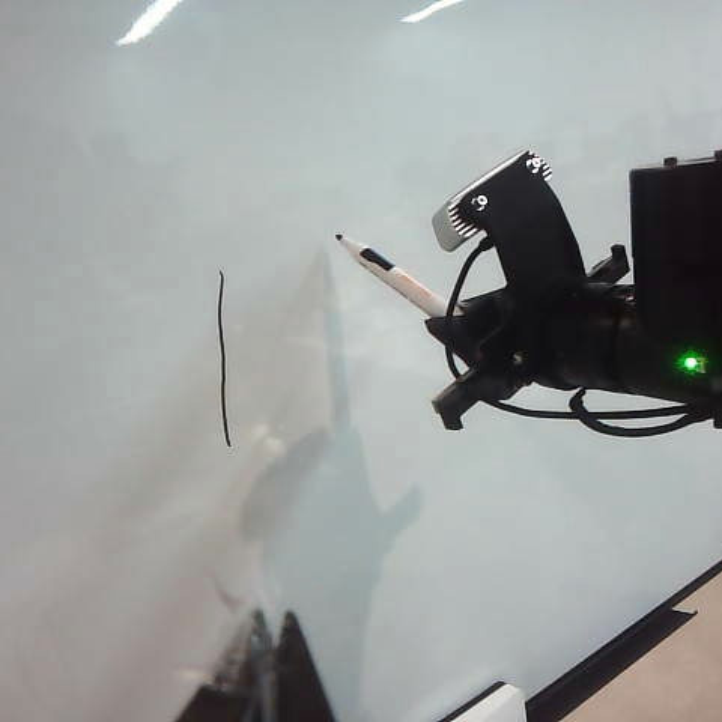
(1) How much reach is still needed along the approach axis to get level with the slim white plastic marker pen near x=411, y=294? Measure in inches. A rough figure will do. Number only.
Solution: 15
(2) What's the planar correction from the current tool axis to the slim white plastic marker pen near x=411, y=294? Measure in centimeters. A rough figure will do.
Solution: right: 6; down: 11
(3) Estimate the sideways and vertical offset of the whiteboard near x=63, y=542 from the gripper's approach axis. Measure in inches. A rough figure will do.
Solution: left: 7; down: 10
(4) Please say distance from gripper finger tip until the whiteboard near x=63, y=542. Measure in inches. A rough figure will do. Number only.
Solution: 16
